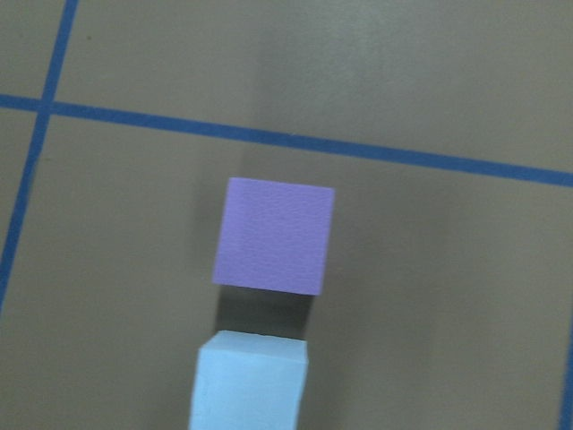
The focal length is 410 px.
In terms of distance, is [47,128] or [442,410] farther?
[47,128]

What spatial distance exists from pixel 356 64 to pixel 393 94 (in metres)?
0.035

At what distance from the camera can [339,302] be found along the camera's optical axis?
0.288 metres

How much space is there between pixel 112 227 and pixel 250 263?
0.126 metres

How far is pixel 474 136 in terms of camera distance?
0.978ft

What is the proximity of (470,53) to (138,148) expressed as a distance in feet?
0.837

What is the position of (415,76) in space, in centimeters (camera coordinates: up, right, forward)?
(10.1, 9.5, 30.4)

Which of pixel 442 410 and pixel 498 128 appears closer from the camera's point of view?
pixel 442 410

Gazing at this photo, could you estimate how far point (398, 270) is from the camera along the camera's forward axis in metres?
0.289

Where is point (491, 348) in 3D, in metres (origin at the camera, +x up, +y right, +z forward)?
(-0.092, 0.139, 0.281)

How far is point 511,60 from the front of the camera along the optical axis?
0.303 metres

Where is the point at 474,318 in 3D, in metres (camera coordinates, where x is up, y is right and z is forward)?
(-0.072, 0.129, 0.284)

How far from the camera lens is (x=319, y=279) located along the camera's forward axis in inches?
9.07

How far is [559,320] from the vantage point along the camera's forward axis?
282 millimetres

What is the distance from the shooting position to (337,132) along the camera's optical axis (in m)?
0.302

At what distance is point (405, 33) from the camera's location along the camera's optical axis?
308mm

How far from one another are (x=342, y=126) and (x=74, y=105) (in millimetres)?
201

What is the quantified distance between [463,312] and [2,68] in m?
0.385

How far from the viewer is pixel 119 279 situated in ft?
0.965

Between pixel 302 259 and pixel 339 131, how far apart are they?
11.4 cm
